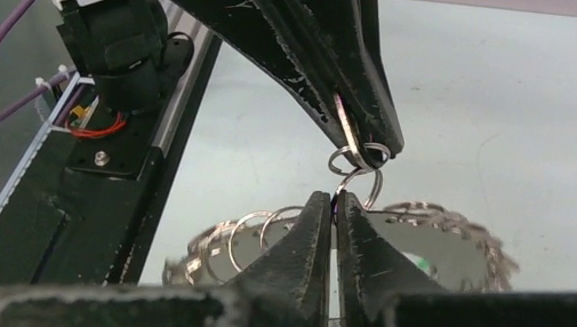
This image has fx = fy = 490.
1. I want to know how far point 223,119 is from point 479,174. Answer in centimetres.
~27.7 centimetres.
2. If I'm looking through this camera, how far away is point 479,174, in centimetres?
~48.9 centimetres.
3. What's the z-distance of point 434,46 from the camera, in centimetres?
~60.5 centimetres.
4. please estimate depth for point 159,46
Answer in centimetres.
~46.6 centimetres.
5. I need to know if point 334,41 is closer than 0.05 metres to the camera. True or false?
False.
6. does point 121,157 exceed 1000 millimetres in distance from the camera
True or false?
False.
